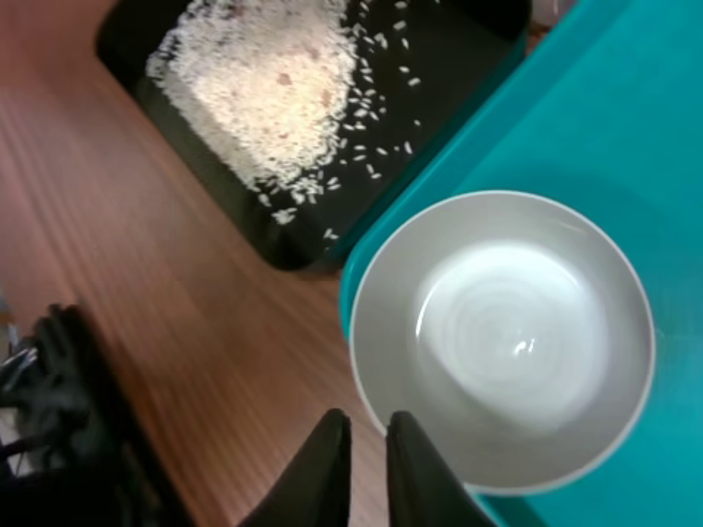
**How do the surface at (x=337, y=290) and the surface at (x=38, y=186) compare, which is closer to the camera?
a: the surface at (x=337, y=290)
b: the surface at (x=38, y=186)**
a

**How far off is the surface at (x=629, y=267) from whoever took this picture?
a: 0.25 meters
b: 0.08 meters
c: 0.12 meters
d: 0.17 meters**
d

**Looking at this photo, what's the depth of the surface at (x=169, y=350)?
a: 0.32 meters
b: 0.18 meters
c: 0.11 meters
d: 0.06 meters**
a

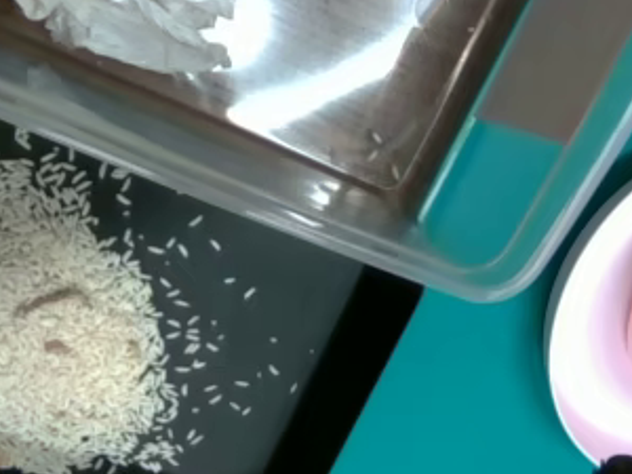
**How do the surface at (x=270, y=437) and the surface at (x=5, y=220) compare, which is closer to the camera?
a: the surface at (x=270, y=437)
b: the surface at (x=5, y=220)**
b

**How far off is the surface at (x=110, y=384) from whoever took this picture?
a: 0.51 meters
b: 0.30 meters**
b

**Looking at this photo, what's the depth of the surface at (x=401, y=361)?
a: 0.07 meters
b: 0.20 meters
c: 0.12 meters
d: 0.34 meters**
d

